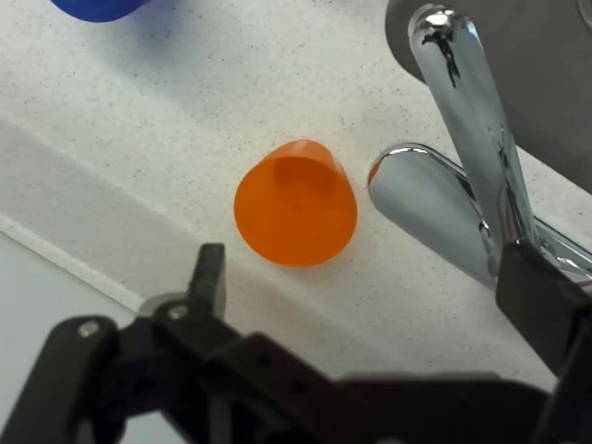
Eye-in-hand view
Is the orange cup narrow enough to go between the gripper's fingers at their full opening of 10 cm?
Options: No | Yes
Yes

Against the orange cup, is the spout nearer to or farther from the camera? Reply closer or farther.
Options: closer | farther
closer

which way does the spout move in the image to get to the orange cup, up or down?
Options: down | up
down

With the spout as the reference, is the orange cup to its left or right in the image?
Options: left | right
left

